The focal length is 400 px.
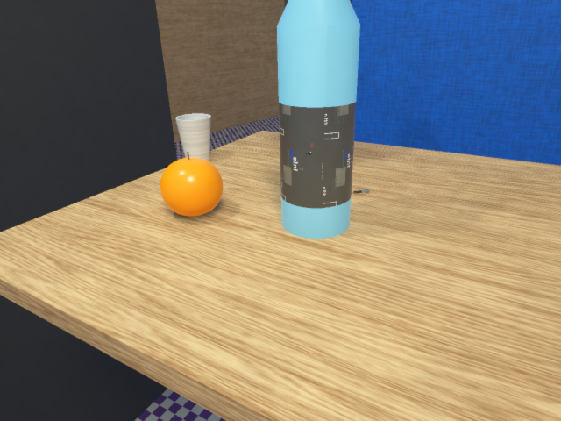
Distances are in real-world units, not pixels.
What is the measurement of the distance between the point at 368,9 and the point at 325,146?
71.2 cm

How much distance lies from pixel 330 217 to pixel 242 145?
1.498 ft

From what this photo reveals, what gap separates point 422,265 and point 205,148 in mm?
476

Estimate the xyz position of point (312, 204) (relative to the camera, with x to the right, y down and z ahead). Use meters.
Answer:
(0.037, -0.007, 0.461)

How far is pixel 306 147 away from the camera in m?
0.435

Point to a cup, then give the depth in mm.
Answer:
(195,134), 730 mm

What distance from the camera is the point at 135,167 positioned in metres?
1.083

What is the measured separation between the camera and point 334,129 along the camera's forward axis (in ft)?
1.400

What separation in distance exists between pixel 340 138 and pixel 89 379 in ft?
3.384

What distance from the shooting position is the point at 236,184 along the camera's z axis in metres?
0.653

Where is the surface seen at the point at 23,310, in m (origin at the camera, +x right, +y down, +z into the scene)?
(-0.576, 0.223, 0.892)

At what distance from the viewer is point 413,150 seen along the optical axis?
0.807m

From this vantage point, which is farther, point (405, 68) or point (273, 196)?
point (405, 68)

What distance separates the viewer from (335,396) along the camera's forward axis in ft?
0.896

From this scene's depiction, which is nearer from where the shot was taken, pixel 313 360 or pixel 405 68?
pixel 313 360

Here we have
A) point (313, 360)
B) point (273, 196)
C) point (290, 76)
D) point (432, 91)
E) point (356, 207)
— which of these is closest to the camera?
point (313, 360)

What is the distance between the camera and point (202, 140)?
742mm

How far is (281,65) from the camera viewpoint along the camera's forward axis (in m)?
0.420
